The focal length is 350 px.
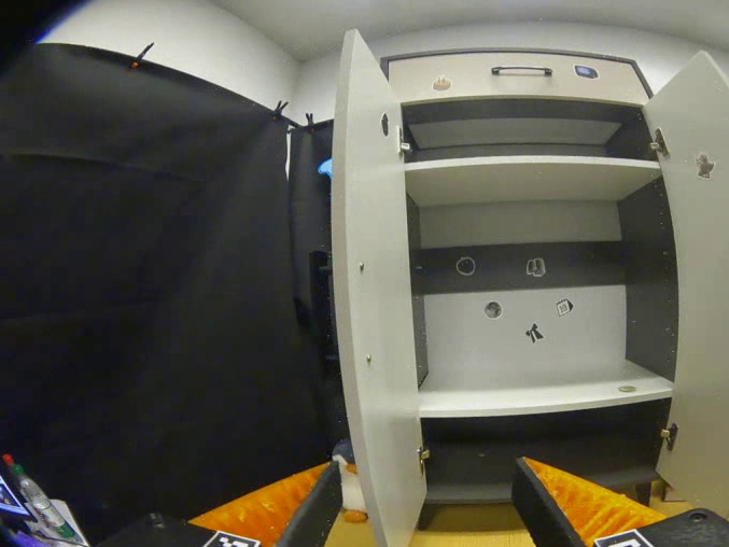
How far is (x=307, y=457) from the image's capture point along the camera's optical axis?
48.74 inches

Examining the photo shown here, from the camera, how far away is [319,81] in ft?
6.36

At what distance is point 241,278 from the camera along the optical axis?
44.74 inches

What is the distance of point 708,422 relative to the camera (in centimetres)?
28.0

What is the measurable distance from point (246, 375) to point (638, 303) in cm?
117.4

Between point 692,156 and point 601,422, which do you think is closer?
point 692,156

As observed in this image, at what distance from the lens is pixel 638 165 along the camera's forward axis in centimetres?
46.0

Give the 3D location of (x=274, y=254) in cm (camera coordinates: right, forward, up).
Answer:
(-34.1, 128.0, 8.6)

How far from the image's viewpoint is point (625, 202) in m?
0.66

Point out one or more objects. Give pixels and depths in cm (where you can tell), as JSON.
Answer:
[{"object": "small round disc", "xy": [627, 389], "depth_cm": 48.0}, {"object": "cabinet", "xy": [527, 246], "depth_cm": 76.8}, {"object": "bottle", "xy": [42, 506]}]

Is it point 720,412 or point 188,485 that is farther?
point 188,485

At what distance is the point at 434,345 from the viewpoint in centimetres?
83.1

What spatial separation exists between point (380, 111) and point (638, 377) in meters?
0.75

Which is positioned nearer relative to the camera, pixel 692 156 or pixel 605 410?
pixel 692 156

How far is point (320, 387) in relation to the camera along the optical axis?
1.36 metres

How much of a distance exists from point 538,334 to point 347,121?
70.4 cm

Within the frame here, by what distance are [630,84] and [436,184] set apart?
50.1 centimetres

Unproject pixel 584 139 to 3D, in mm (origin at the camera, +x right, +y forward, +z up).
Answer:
(519, 691, 411)
